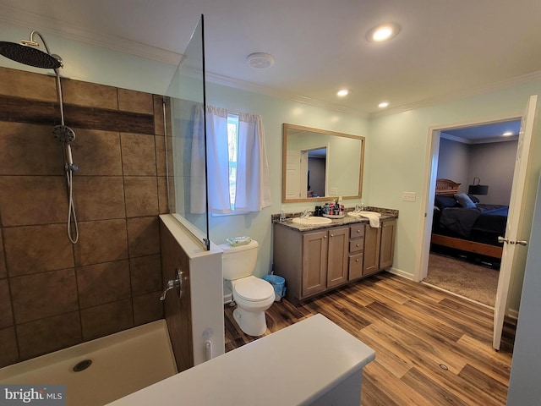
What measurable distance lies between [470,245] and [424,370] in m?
2.94

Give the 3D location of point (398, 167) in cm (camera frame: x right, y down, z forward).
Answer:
(178, -49, 313)

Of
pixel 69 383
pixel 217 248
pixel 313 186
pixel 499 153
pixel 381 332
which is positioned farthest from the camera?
pixel 499 153

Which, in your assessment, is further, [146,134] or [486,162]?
[486,162]

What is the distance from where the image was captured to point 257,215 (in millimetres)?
2596

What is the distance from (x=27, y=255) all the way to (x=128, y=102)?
1.27 meters

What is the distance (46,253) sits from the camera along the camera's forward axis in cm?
158

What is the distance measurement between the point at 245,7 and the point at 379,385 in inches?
101

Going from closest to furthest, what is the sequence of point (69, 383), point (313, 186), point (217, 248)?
point (217, 248)
point (69, 383)
point (313, 186)

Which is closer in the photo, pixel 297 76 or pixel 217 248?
pixel 217 248

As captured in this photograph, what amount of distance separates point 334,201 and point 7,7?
3.31 meters

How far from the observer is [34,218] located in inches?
60.2

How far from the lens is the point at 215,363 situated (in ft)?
1.78

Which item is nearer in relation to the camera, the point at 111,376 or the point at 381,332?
the point at 111,376

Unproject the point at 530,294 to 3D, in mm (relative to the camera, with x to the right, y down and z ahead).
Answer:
(1282, 452, 1108)

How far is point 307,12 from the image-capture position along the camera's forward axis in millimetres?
1362

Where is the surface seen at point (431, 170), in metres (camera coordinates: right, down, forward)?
(2.02, -0.41, 2.81)

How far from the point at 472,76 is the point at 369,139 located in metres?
1.41

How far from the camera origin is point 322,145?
3.03 meters

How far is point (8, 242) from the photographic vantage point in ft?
4.81

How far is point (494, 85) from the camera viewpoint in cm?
227

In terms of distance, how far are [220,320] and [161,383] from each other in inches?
27.5

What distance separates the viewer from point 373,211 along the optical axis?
348 cm
